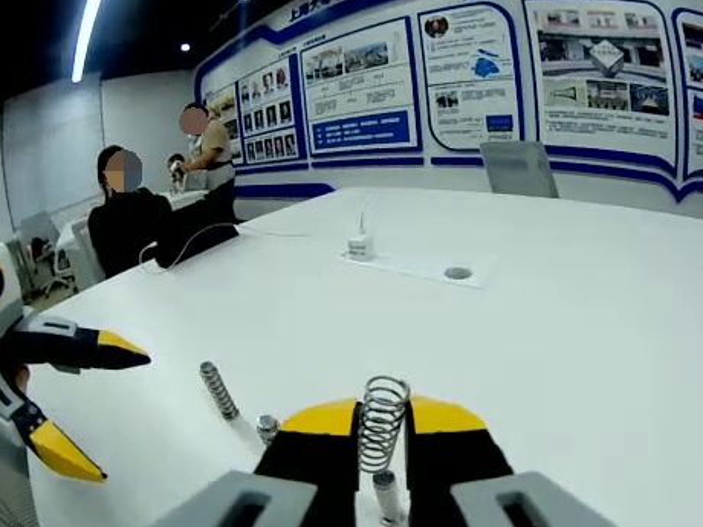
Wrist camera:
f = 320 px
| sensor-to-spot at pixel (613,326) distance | 26.5 cm |
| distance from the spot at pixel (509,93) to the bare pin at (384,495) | 216.5 cm |
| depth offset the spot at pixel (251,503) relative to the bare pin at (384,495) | -7.9 cm |
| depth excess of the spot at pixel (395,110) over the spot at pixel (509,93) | 59.0 cm |
